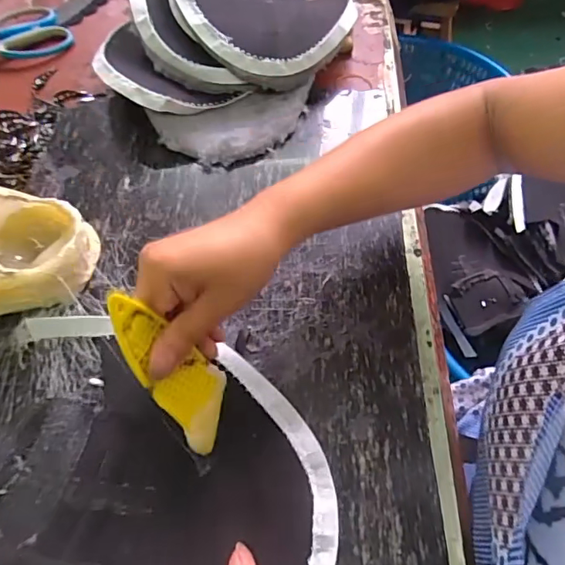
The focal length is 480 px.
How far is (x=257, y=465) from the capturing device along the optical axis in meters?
0.344

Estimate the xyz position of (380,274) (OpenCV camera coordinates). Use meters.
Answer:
(0.085, -0.010, 0.408)

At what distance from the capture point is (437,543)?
0.321m

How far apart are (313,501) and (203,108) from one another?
1.189 ft

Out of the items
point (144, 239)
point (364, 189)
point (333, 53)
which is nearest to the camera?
point (364, 189)

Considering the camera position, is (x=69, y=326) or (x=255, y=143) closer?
(x=69, y=326)

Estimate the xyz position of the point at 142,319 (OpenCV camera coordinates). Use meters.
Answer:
(-0.078, 0.018, 0.284)

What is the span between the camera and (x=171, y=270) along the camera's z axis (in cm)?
28.1

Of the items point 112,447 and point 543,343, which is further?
point 112,447

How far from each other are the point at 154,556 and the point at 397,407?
0.175 m

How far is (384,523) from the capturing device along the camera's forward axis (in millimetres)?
328

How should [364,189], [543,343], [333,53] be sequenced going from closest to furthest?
[543,343] < [364,189] < [333,53]

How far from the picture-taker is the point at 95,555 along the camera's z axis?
1.000 feet

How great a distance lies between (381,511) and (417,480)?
0.100ft

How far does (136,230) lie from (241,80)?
0.188 m

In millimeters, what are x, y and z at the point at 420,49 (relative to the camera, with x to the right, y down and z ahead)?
(369, -624, 1173)

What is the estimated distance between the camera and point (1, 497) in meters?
0.314

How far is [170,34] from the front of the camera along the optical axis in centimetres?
47.4

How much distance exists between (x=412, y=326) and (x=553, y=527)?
0.171 metres

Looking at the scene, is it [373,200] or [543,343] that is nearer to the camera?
[543,343]

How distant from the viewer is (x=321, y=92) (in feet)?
1.677

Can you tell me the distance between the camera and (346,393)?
0.365m

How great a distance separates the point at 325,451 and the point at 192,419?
0.305 ft
